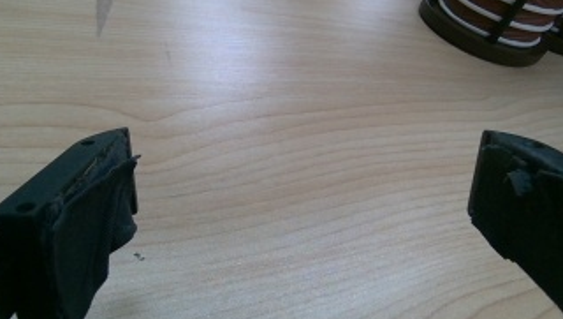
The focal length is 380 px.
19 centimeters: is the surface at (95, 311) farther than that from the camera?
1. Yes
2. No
2

